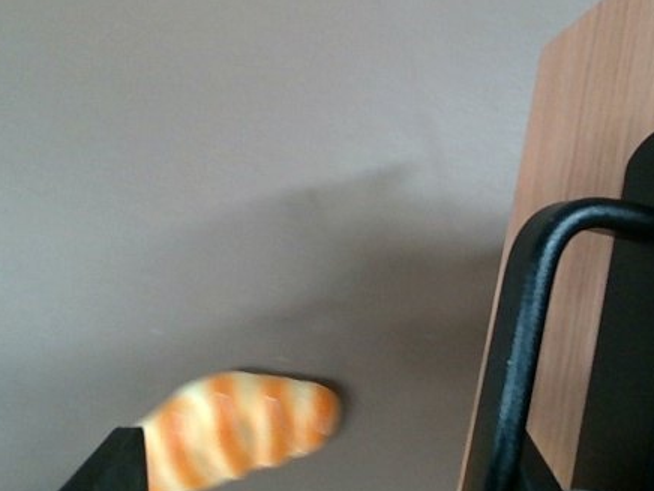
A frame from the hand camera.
1. distance camera the handle at (533, 349)
I need it in centimetres.
11.7cm
2. Report the depth value at point (498, 222). I need it in centimetres.
38.7cm
3. How far does the camera sit from point (612, 165), in centimetres?
16.9cm
4. Which of point (648, 272) and point (414, 36) is the camera farther from?
point (414, 36)
